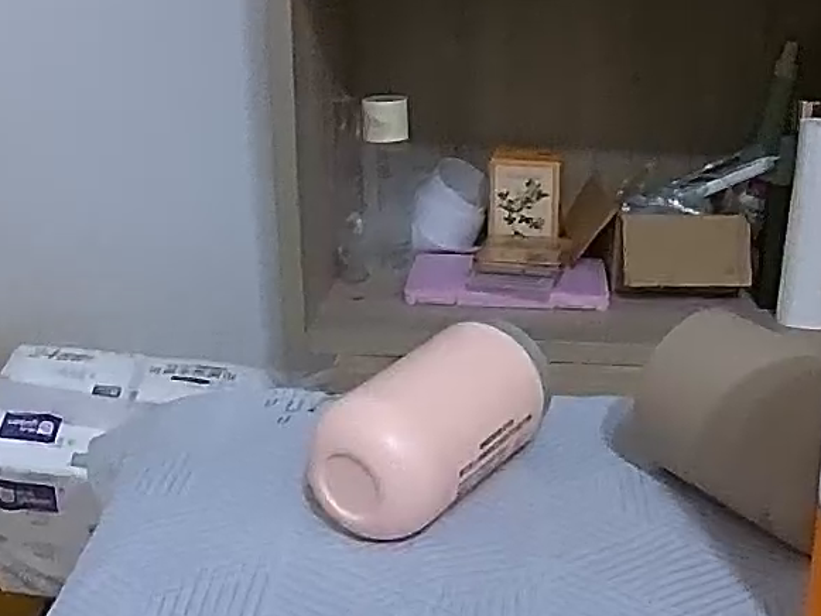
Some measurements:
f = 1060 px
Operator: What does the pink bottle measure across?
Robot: 59 mm
